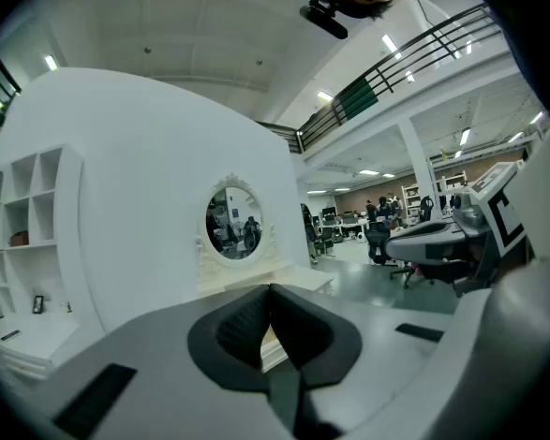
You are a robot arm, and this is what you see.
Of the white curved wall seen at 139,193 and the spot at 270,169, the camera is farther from the spot at 270,169.
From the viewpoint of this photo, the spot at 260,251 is 1.15 metres away.
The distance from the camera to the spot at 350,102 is 2.48 metres.
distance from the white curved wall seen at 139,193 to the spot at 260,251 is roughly 1.04 metres
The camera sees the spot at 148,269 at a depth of 0.76 metres.
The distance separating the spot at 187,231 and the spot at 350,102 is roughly 3.99 metres.
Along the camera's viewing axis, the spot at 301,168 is 3.82 metres out.
